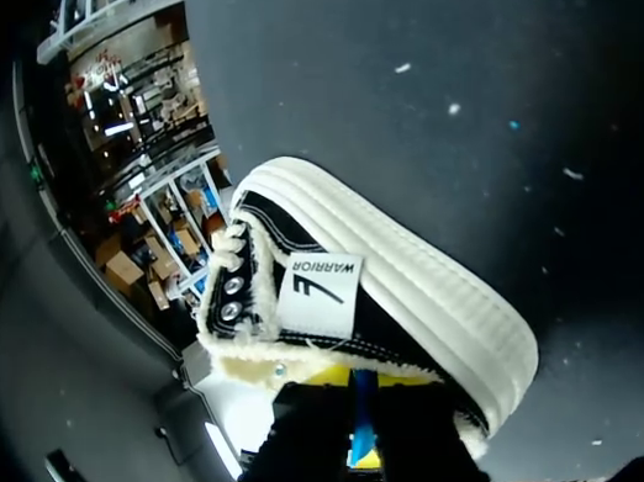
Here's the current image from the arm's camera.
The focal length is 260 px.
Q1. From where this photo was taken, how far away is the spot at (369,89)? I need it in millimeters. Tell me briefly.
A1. Relative to the camera, the spot at (369,89) sits at a depth of 89 millimeters.

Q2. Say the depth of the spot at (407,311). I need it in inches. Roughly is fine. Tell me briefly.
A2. From the lens, the spot at (407,311) is about 4 inches away.

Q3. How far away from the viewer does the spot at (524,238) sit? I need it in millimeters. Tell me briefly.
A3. Measured from the camera, the spot at (524,238) is 62 millimeters away.

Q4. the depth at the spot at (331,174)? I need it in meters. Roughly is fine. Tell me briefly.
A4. Along the camera's viewing axis, the spot at (331,174) is 0.15 meters out.

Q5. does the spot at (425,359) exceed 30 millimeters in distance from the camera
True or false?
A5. true

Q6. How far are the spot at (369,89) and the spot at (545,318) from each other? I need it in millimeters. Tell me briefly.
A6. The straight-line distance between the spot at (369,89) and the spot at (545,318) is 111 millimeters.

